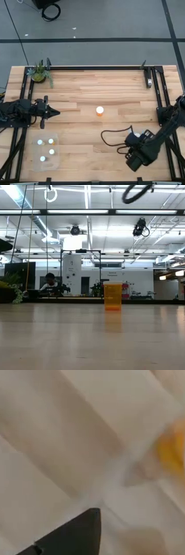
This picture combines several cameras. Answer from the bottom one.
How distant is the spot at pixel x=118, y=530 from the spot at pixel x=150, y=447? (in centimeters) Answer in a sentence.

Going straight from the spot at pixel x=150, y=447 to the spot at pixel x=118, y=530 covers 5.9cm.

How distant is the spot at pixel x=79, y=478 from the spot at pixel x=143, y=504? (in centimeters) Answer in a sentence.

Going straight from the spot at pixel x=143, y=504 to the spot at pixel x=79, y=478 covers 4.5cm.

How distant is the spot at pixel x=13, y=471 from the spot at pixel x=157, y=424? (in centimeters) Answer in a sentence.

Going straight from the spot at pixel x=157, y=424 to the spot at pixel x=13, y=471 covers 9.1cm.

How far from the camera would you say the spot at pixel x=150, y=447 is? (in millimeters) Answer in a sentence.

The distance between the lens and the spot at pixel x=150, y=447 is 180mm.

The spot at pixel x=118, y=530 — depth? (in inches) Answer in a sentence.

The spot at pixel x=118, y=530 is at a depth of 7.4in.

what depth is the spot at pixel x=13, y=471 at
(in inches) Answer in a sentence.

In camera coordinates, the spot at pixel x=13, y=471 has a depth of 7.0in.

